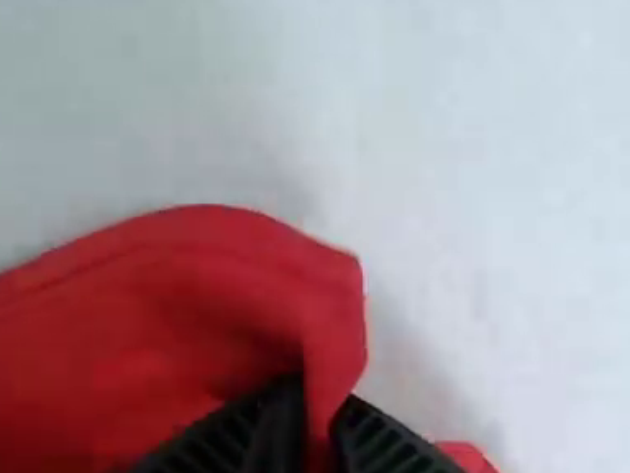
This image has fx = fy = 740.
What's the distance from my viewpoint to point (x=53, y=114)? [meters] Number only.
0.153
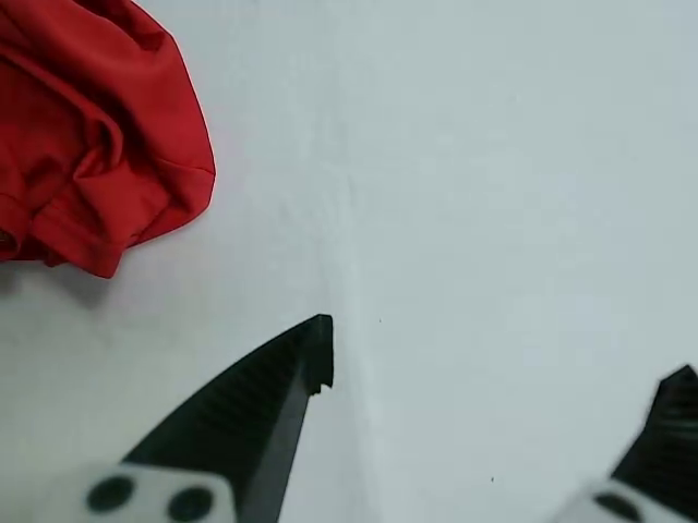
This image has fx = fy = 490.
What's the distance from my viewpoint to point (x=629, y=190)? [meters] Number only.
0.324
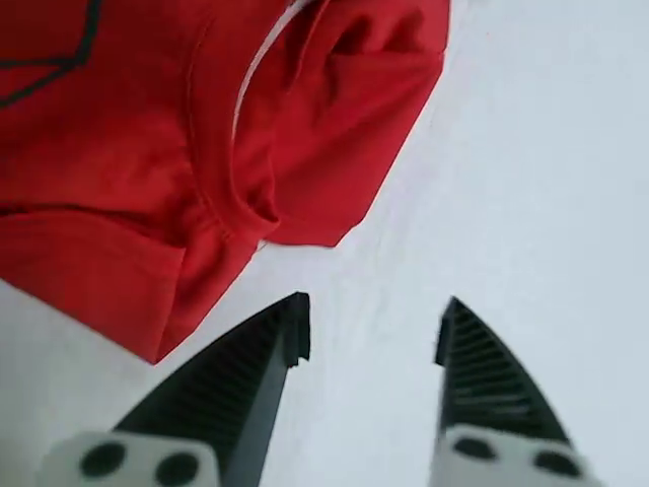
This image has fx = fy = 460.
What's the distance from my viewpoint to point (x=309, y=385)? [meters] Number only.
0.241
